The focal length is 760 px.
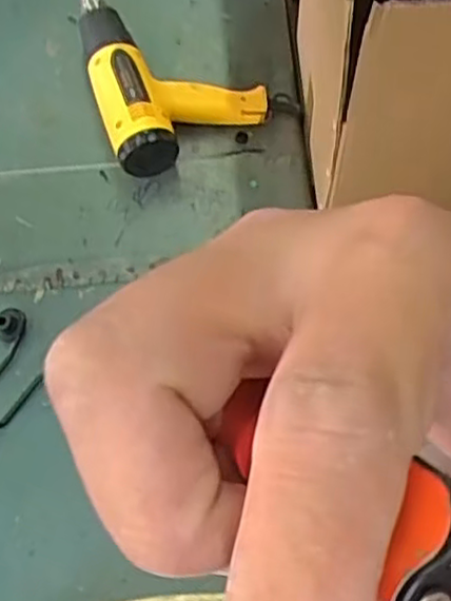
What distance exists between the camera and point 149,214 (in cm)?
90.3

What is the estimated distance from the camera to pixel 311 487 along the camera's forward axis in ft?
0.34

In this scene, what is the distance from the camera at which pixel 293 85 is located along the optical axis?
3.213 feet

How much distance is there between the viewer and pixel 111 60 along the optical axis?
0.92 m

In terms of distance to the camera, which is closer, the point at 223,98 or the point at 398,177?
the point at 398,177

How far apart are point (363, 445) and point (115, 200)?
0.83 m

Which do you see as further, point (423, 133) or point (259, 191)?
point (259, 191)

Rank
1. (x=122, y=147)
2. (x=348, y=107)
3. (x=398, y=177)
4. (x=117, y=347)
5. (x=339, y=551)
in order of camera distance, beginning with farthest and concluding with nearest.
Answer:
(x=122, y=147), (x=398, y=177), (x=348, y=107), (x=117, y=347), (x=339, y=551)

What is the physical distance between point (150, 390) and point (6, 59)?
38.87 inches

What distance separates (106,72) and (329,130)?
0.29 meters

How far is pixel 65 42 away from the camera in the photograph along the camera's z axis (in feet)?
3.34

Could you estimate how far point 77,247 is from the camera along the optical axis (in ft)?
2.94

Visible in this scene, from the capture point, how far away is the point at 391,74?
66.5 cm

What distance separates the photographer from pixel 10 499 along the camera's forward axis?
2.531 ft

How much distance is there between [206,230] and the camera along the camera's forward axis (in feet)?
2.96

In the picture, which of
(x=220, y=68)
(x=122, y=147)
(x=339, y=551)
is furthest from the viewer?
(x=220, y=68)

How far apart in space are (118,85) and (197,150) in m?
0.12

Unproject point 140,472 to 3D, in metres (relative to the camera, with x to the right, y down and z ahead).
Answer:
(-0.013, 0.027, 0.120)

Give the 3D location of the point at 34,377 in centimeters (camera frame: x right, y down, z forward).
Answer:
(-20.9, 8.5, 83.7)

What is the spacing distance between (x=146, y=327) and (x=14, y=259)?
2.706ft

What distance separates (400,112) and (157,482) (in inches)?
25.62

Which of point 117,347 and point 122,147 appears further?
point 122,147

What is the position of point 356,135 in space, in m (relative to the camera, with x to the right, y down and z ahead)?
(0.128, -0.160, 0.743)
